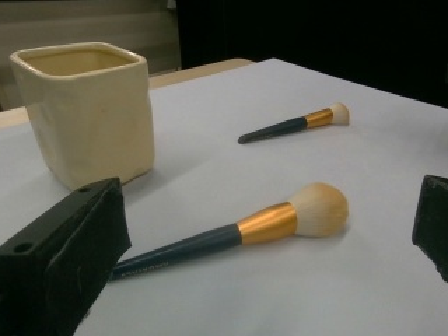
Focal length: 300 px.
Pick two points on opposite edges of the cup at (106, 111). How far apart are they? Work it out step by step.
Actual span ≈ 9.5 cm
Opposite edges: (31, 122), (150, 105)
Span in the image = √((150 − 31)² + (122 − 105)²) = 120 px
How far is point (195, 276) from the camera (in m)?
0.209
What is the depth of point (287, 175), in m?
0.316
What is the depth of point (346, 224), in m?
0.263
